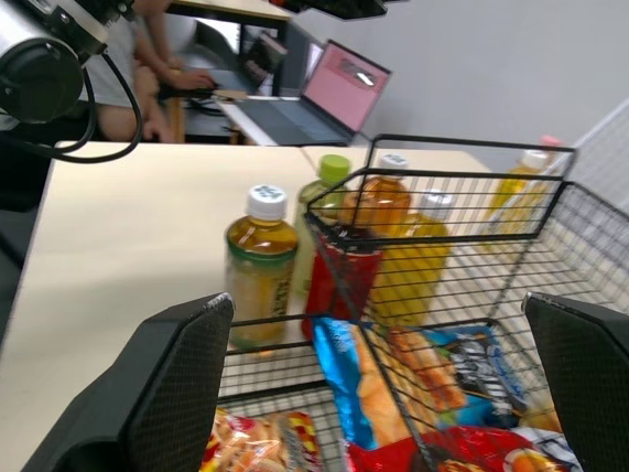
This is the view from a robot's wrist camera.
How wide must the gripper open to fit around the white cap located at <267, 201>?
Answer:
I'd estimate 2.9 cm.
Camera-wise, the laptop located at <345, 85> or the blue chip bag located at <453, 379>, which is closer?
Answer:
Going with the blue chip bag.
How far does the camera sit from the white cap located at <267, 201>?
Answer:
Its depth is about 31.5 cm.
